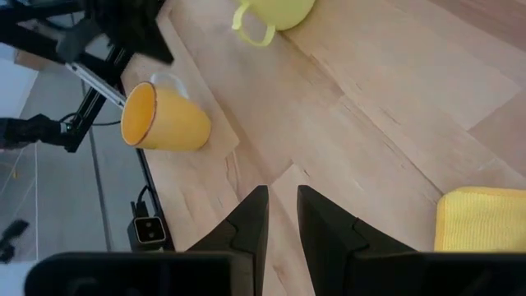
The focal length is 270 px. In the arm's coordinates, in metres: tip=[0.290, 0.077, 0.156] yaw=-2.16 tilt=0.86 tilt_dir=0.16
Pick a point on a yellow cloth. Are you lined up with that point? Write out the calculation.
Yellow cloth: at (481, 213)
Where the gripper would land, going straight down: (391, 204)
Gap right in the image: about 0.063 m
Gap up in the image: about -0.007 m
Image right, in the arm's axes = (cos(yaw), sin(yaw)) = (cos(-2.16), sin(-2.16)) = (-0.556, -0.831)
Image up, in the arm's axes = (-sin(yaw), cos(yaw)) = (0.831, -0.556)
Move = gap right * image right + gap up * image up = 0.063 * (-0.556, -0.831) + (-0.007) * (0.831, -0.556) = (-0.041, -0.048) m
Goal = tip + move = (0.290, 0.077) + (-0.041, -0.048) = (0.249, 0.029) m
Length of the move = sqrt((-0.041)^2 + (-0.048)^2) = 0.063 m
Lined up (within 0.02 m)? 0.063 >= 0.02, so no
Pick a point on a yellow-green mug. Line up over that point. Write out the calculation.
Yellow-green mug: at (282, 13)
Where the gripper would land, going straight down: (391, 204)
Gap right in the image: about -0.084 m
Gap up in the image: about 0.218 m
Image right, in the arm's axes = (cos(yaw), sin(yaw)) = (cos(-2.16), sin(-2.16)) = (-0.556, -0.831)
Image up, in the arm's axes = (-sin(yaw), cos(yaw)) = (0.831, -0.556)
Move = gap right * image right + gap up * image up = -0.084 * (-0.556, -0.831) + 0.218 * (0.831, -0.556) = (0.228, -0.051) m
Goal = tip + move = (0.290, 0.077) + (0.228, -0.051) = (0.518, 0.026) m
Length of the move = sqrt(0.228^2 + (-0.051)^2) = 0.234 m
Lined up before the move (within 0.02 m)? 0.234 >= 0.02, so no
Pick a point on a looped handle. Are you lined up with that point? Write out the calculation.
Looped handle: at (238, 16)
Where the gripper would land, going straight down: (391, 204)
Gap right in the image: about -0.116 m
Gap up in the image: about 0.205 m
Image right, in the arm's axes = (cos(yaw), sin(yaw)) = (cos(-2.16), sin(-2.16)) = (-0.556, -0.831)
Image up, in the arm's axes = (-sin(yaw), cos(yaw)) = (0.831, -0.556)
Move = gap right * image right + gap up * image up = -0.116 * (-0.556, -0.831) + 0.205 * (0.831, -0.556) = (0.235, -0.018) m
Goal = tip + move = (0.290, 0.077) + (0.235, -0.018) = (0.525, 0.059) m
Length of the move = sqrt(0.235^2 + (-0.018)^2) = 0.236 m
Lined up (within 0.02 m)? 0.236 >= 0.02, so no
